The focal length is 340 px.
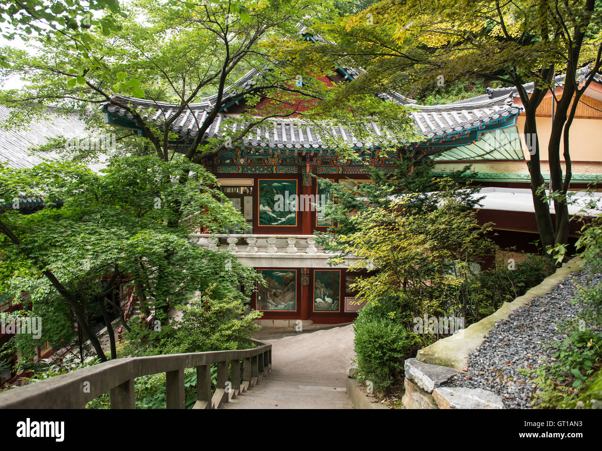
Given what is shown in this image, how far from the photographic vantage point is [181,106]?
7493 millimetres

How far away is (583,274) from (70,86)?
707cm

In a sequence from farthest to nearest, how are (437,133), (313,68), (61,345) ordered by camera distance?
(437,133) > (61,345) > (313,68)

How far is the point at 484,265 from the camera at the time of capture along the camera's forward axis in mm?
9326

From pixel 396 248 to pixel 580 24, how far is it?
12.5 ft

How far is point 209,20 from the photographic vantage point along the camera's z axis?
562 cm

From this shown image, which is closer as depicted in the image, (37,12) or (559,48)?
(37,12)

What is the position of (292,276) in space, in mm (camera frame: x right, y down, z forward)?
(-314, 1959, 12850)

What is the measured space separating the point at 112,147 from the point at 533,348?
12949 mm

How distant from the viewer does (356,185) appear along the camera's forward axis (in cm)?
889

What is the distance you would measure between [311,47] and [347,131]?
21.1 ft

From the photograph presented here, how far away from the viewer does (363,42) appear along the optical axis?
5168mm

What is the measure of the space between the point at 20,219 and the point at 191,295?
2.60 metres

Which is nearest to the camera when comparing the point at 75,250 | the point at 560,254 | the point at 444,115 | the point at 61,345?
the point at 560,254

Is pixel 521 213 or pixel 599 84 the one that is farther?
pixel 599 84

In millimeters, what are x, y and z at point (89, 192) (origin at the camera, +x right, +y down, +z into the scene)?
(-3357, -518, 5349)

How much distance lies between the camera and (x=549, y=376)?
299cm

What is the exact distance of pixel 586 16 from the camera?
13.6 feet

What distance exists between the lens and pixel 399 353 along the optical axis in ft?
18.5

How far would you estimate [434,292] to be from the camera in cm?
604

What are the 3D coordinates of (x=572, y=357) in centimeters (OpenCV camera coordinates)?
(237, 115, 295)

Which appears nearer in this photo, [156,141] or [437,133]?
[156,141]

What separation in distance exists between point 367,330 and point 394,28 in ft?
16.5
